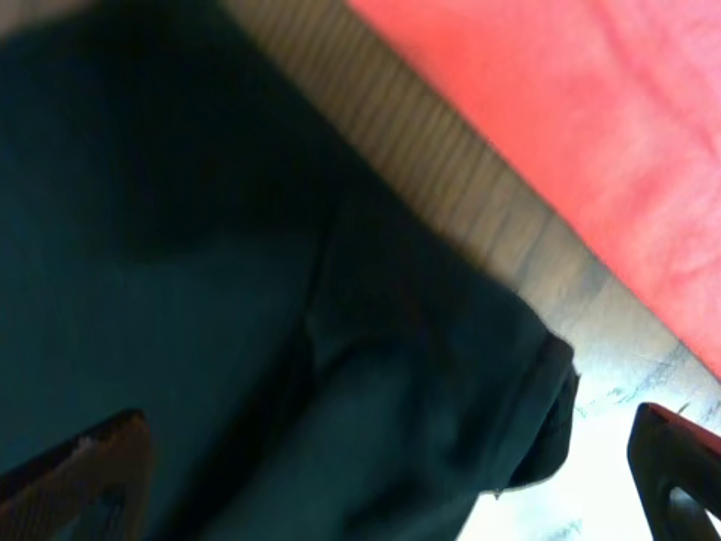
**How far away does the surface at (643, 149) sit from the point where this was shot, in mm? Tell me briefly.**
The camera is separated from the surface at (643, 149) by 155 millimetres.

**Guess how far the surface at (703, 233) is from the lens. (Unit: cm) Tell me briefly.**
The surface at (703, 233) appears at a camera distance of 15.5 centimetres.

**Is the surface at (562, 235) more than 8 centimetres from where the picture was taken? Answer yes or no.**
Yes.

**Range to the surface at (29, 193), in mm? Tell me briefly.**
The depth of the surface at (29, 193) is 181 millimetres.

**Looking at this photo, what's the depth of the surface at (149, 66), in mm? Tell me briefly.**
The depth of the surface at (149, 66) is 171 millimetres.

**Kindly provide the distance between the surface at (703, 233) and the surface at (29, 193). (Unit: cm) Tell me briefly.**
The distance of the surface at (703, 233) from the surface at (29, 193) is about 23.5 centimetres.

